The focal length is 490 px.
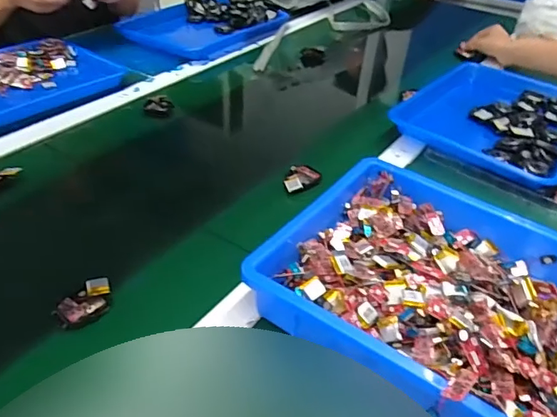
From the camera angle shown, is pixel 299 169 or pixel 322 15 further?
pixel 322 15

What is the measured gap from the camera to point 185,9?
111.4 cm

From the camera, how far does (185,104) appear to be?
90.92 inches

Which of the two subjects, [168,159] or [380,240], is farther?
[168,159]

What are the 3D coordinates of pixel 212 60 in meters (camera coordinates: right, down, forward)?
(-0.127, -0.285, 0.935)

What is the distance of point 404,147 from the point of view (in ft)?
2.310

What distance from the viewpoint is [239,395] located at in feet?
1.397

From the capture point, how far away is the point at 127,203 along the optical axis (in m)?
2.223

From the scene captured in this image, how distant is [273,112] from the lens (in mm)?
2340

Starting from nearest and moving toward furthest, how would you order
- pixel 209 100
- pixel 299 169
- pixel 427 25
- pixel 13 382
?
pixel 13 382 → pixel 299 169 → pixel 427 25 → pixel 209 100

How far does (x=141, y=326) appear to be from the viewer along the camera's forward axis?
1.623ft

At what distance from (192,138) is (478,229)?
201.5cm

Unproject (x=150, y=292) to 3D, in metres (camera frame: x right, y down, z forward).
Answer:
(-0.135, 0.089, 0.510)

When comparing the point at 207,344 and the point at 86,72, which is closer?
the point at 207,344

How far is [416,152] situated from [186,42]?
1.821ft

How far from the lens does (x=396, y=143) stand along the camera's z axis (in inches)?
27.98

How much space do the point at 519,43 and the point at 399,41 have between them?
94.6 cm

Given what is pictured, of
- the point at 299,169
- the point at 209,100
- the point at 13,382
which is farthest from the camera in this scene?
the point at 209,100

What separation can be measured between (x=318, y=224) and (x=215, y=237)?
0.124 metres

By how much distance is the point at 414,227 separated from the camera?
53.1 cm

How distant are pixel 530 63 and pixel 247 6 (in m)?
0.611

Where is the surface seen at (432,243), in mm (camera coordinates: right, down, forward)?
(164, 37, 517)

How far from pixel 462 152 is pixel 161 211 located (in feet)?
6.229
